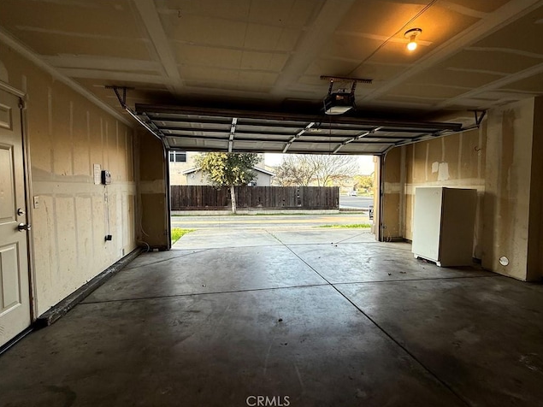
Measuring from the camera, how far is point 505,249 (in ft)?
14.4

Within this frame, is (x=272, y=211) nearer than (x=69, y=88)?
No

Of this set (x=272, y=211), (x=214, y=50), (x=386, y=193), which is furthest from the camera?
(x=272, y=211)

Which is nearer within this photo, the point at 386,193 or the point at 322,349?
the point at 322,349

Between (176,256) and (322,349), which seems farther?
(176,256)

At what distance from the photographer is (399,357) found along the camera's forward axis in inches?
90.3

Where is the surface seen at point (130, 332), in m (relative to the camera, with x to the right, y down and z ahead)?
(-1.37, 1.25, 2.70)

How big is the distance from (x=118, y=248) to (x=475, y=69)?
19.1ft

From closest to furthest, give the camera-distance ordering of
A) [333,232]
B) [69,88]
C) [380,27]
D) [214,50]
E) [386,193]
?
[380,27]
[214,50]
[69,88]
[386,193]
[333,232]

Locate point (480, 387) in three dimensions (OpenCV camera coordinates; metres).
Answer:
(1.46, 1.29, 1.95)

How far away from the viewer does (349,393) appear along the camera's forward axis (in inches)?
74.8

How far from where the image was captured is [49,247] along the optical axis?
118 inches

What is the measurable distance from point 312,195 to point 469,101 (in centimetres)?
1284

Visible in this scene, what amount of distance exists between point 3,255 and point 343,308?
3343 mm

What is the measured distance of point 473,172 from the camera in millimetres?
5366

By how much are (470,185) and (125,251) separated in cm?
681

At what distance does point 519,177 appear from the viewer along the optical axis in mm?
4159

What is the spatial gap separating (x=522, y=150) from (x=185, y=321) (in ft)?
17.0

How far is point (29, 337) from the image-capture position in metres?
2.60

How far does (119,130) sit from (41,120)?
2.25 m

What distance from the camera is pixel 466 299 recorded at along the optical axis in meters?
3.49

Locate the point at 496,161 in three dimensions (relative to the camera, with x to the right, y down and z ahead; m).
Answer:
(3.64, -0.68, 4.51)

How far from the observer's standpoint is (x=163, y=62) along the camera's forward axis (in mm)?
2894
